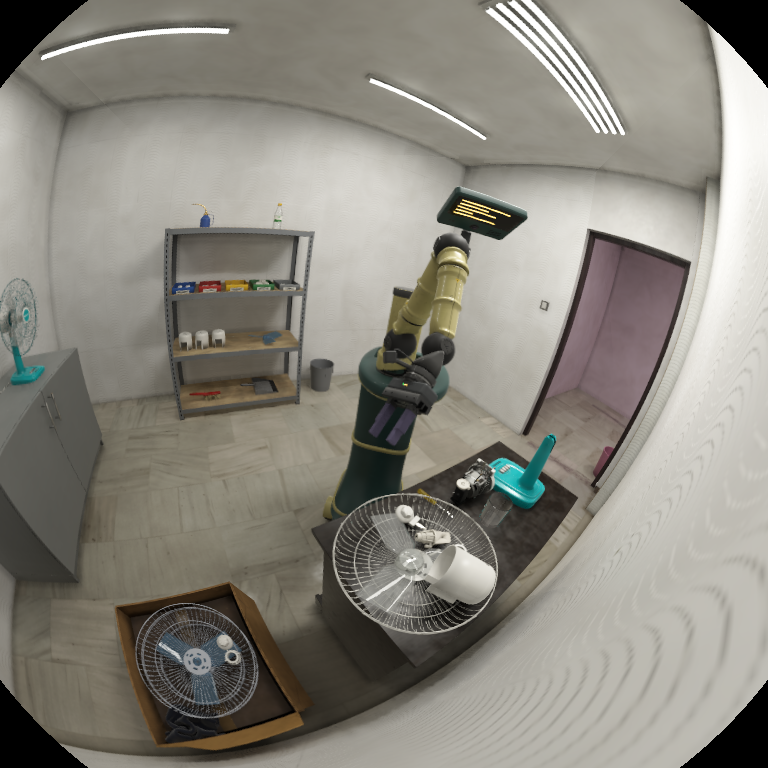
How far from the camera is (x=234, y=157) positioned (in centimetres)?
163.6

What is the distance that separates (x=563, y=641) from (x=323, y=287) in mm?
2863

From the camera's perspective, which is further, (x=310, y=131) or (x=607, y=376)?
(x=607, y=376)

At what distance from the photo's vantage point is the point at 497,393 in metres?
2.922

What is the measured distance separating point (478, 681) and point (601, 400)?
525.1 centimetres

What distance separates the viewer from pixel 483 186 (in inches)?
102.58

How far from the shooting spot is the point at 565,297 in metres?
2.140

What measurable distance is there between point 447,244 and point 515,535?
87.6 centimetres

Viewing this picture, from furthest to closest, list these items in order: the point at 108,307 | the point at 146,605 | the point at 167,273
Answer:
the point at 108,307 > the point at 167,273 > the point at 146,605

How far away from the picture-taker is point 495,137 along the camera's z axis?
1753 millimetres

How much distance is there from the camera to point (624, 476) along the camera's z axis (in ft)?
5.034

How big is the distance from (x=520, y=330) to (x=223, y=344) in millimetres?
2661

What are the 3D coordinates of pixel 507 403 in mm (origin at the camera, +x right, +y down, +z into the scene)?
(1272, 201, 2823)

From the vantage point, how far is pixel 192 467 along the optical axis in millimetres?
1629

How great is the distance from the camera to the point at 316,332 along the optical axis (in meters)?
2.852

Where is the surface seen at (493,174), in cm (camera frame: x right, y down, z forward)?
(119.2, -228.1, 245.6)

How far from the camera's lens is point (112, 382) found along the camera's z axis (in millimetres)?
1862

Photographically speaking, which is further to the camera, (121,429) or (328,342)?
(328,342)

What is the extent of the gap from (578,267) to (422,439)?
203.9cm

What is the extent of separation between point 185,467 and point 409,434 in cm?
153.5

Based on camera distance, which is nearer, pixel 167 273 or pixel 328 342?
pixel 167 273

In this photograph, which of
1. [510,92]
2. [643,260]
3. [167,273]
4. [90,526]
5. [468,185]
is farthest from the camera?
[643,260]

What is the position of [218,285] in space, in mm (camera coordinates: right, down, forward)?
(-1178, -701, 1770)
